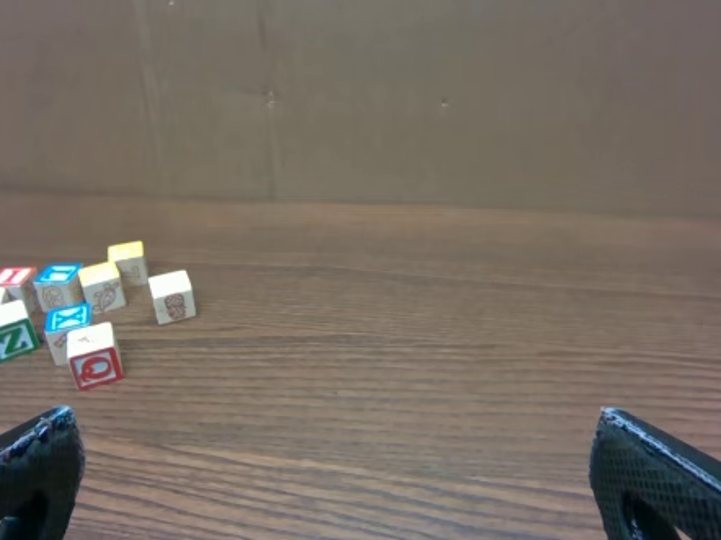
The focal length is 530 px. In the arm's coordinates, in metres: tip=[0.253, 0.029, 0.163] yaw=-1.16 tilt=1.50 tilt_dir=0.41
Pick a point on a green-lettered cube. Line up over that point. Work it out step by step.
Green-lettered cube: pixel (8, 335)
Where the gripper would land: below the picture
Error right in the picture ≈ -0.243 m
Error up in the picture ≈ 0.242 m
Picture right, in the arm's axes = (cos(yaw), sin(yaw)) = (cos(-1.16), sin(-1.16)) = (0.399, -0.917)
Picture up, in the arm's axes = (-sin(yaw), cos(yaw)) = (0.917, 0.399)
Move = error right × picture right + error up × picture up = -0.243 × (0.399, -0.917) + 0.242 × (0.917, 0.399) = (0.125, 0.319) m
New position = tip + move = (0.253, 0.029) + (0.125, 0.319) = (0.378, 0.348) m
Distance to move = √(0.125² + 0.319²) = 0.343 m
Already lined up (within 0.02 m)? 0.343 ≥ 0.02, so no
